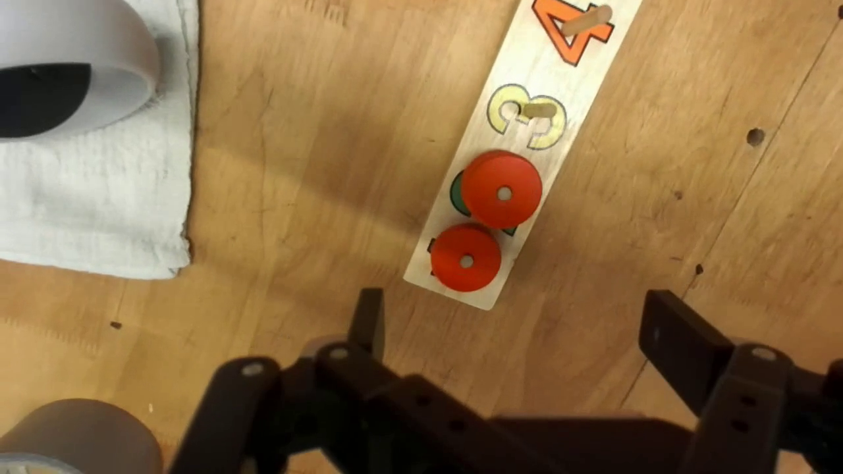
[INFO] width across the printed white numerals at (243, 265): Printed white numerals not visible.
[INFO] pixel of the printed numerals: (570, 54)
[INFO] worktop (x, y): (553, 356)
